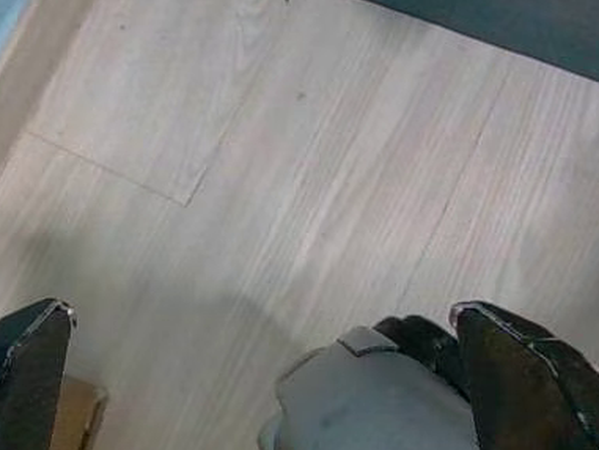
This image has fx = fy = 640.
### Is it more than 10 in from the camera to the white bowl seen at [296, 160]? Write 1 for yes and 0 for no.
Not found

